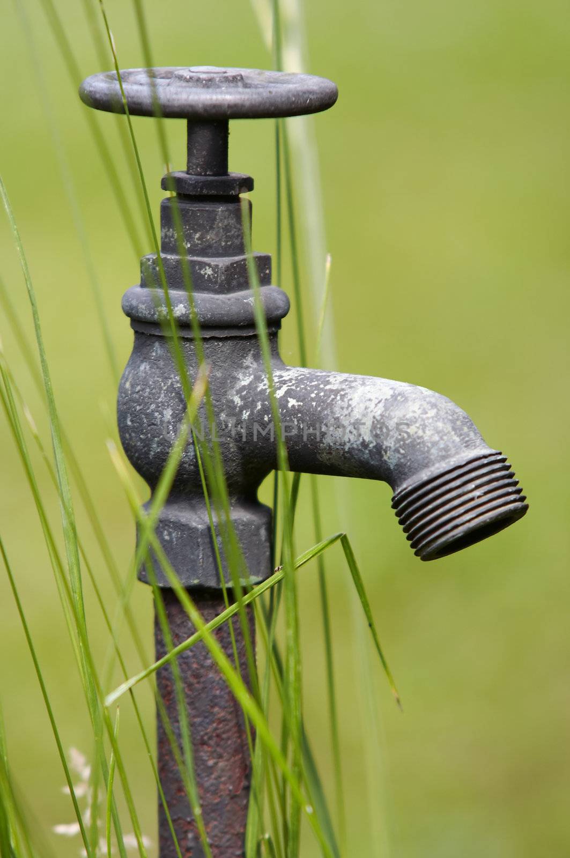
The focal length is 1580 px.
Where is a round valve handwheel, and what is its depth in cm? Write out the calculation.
Pixel: (208, 92)
Opposite edges: (79, 92), (337, 94)
Size in pixels = √((337 - 79)² + (94 - 92)²) = 258 px
True size ≈ 5.9 cm
Depth = focal length · true size / size in pixels = 1580 · 5.9 / 258 = 36.1 cm
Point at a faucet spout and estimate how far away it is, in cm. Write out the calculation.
Pixel: (401, 453)
Opposite edges: (274, 376), (516, 520)
Size in pixels = √((516 - 274)² + (520 - 376)²) = 282 px
True size ≈ 6.5 cm
Depth = focal length · true size / size in pixels = 1580 · 6.5 / 282 = 36.4 cm
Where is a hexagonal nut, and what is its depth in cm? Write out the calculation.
Pixel: (204, 272)
Opposite edges: (141, 272), (269, 272)
Size in pixels = 269 - 141 = 128 px
True size ≈ 3.1 cm
Depth = focal length · true size / size in pixels = 1580 · 3.1 / 128 = 38.3 cm
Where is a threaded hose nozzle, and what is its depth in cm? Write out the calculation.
Pixel: (459, 505)
Opposite edges: (404, 530), (518, 481)
Size in pixels = √((518 - 404)² + (530 - 481)²) = 124 px
True size ≈ 2.8 cm
Depth = focal length · true size / size in pixels = 1580 · 2.8 / 124 = 35.7 cm
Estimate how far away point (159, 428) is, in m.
0.39
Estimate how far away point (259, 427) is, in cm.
38.8
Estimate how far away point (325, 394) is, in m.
0.38
